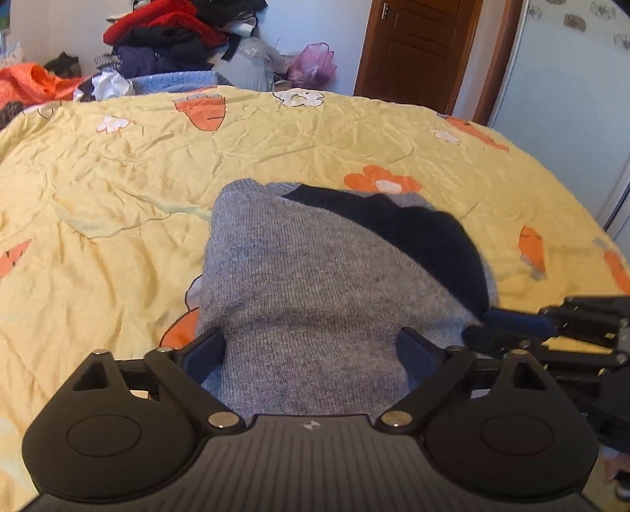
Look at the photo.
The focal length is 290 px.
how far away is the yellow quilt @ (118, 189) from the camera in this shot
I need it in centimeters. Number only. 25.8
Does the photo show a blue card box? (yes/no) no
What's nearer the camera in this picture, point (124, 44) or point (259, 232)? point (259, 232)
